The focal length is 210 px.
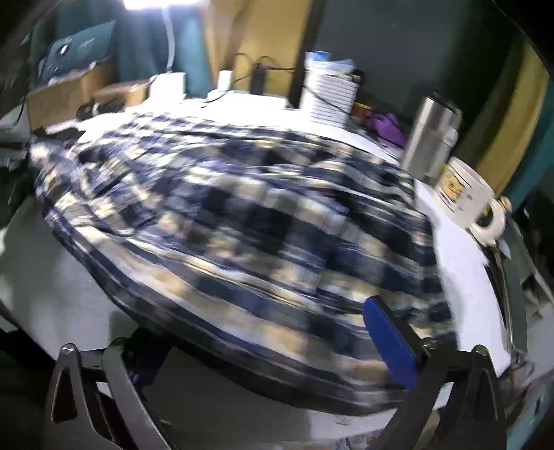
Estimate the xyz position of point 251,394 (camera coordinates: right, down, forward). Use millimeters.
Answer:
(-14, 93, 100)

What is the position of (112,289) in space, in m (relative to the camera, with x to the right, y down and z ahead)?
(-0.080, 0.026, 0.080)

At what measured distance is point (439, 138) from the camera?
0.244 meters

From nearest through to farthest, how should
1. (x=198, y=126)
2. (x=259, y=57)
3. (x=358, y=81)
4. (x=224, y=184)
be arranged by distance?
1. (x=224, y=184)
2. (x=198, y=126)
3. (x=358, y=81)
4. (x=259, y=57)

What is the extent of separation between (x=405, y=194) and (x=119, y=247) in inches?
10.17

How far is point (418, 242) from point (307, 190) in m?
0.093

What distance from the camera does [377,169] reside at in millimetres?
213

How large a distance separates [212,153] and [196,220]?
0.106m

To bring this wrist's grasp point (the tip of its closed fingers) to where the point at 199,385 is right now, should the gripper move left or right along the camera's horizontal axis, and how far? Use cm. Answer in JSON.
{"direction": "left", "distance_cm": 4.5}

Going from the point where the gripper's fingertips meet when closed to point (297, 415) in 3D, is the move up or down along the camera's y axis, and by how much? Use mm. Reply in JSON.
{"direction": "down", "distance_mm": 70}

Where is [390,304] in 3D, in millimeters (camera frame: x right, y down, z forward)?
(73, 43, 117)

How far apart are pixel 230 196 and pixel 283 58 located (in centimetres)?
46.0

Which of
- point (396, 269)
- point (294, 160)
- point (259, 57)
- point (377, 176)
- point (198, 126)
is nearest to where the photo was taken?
point (396, 269)

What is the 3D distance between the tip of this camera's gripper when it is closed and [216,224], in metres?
0.064

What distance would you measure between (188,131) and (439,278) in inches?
13.62

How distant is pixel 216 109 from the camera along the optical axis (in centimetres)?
38.5

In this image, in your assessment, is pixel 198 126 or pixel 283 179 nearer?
pixel 283 179

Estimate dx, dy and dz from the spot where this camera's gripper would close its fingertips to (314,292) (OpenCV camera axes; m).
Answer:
(0.023, -0.002, 0.001)

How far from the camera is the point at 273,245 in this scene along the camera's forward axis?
14.2 centimetres

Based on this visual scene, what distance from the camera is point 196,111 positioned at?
0.362 meters

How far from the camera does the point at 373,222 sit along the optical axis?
13.4 cm

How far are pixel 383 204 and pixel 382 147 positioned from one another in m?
0.324

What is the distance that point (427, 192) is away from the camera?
29.3 cm

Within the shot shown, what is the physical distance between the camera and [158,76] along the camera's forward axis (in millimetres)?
357

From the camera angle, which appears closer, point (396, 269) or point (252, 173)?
point (396, 269)

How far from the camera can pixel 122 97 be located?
0.328 metres

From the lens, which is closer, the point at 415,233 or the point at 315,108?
the point at 415,233
